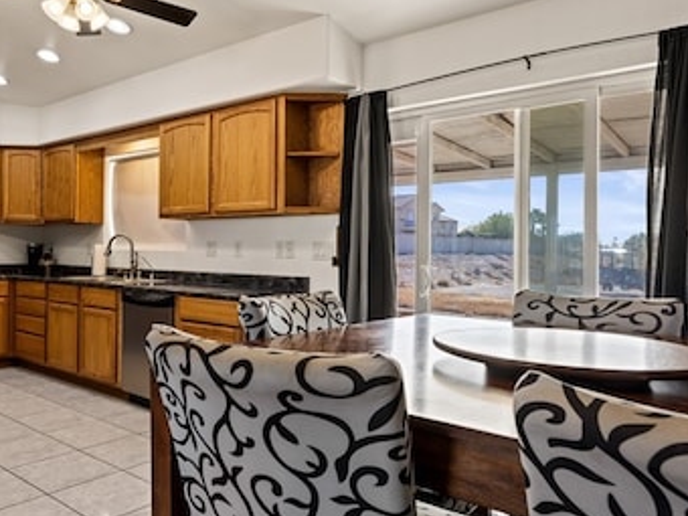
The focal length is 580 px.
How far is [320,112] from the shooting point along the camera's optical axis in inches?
155

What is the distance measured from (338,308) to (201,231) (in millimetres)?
2589

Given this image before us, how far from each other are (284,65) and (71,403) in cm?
285

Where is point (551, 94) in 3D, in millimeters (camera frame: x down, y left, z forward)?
(-870, -1059, 3295)

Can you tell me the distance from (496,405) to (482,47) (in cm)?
272

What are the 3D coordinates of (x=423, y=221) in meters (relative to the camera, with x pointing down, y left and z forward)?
(-0.23, -0.46, 3.73)

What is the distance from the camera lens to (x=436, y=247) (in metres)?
3.71

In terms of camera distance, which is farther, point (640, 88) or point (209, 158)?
point (209, 158)

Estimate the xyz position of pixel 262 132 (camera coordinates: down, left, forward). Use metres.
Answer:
(-0.83, 0.55, 3.75)

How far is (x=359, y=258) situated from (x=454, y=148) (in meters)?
0.87

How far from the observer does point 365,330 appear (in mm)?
2092

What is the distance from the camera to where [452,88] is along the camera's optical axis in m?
3.50

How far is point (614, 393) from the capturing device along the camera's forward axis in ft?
4.23

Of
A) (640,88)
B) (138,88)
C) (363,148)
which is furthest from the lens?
(138,88)

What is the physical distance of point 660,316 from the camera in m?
2.25

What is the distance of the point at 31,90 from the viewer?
16.2 feet

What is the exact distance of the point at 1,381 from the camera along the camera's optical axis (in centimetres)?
453

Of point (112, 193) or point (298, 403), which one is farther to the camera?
point (112, 193)

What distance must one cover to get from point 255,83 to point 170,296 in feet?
5.07

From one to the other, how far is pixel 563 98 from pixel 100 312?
3451 mm

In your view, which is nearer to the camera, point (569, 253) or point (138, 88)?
point (569, 253)

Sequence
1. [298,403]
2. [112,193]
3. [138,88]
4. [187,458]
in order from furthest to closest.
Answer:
[112,193]
[138,88]
[187,458]
[298,403]

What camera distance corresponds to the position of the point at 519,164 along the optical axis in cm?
342
